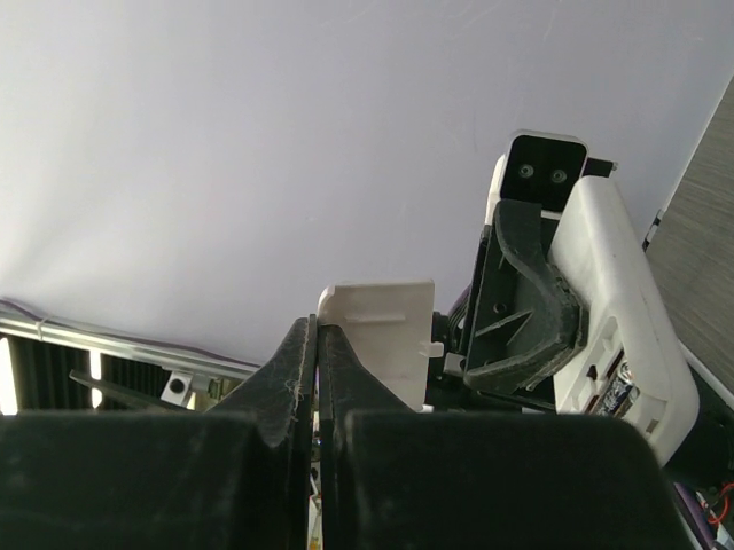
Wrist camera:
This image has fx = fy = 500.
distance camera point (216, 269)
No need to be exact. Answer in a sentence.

I'd estimate 74 cm.

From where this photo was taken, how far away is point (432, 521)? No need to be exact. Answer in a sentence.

It's 3 cm away.

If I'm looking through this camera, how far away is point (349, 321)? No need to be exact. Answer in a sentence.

That's 14 cm.

